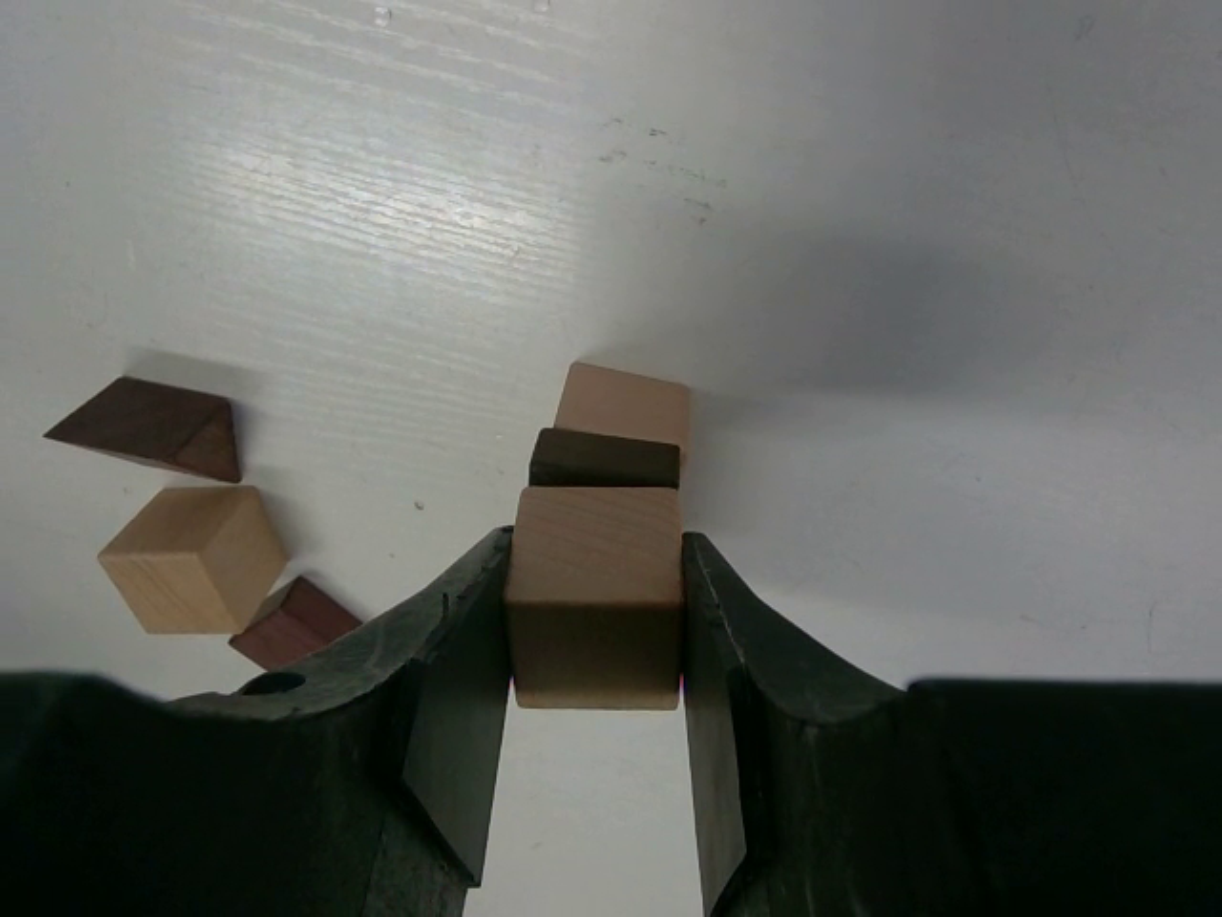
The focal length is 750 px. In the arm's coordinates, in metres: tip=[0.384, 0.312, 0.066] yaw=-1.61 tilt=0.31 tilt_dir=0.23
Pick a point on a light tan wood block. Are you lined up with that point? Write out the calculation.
Light tan wood block: pixel (197, 562)
Going straight down, the gripper lands at: (599, 547)
Offset right in the picture ~ -0.107 m
Offset up in the picture ~ -0.029 m
Picture right, in the arm's axes = (cos(yaw), sin(yaw)) = (cos(-1.61), sin(-1.61)) = (-0.039, -0.999)
Picture up, in the arm's axes = (-sin(yaw), cos(yaw)) = (0.999, -0.039)
Move = offset right * picture right + offset up * picture up = -0.107 * (-0.039, -0.999) + (-0.029) * (0.999, -0.039) = (-0.025, 0.108) m
New position = tip + move = (0.384, 0.312) + (-0.025, 0.108) = (0.359, 0.420) m
Distance to move = sqrt((-0.025)**2 + 0.108**2) = 0.111 m
Lined up (within 0.02 m)? 0.111 >= 0.02, so no
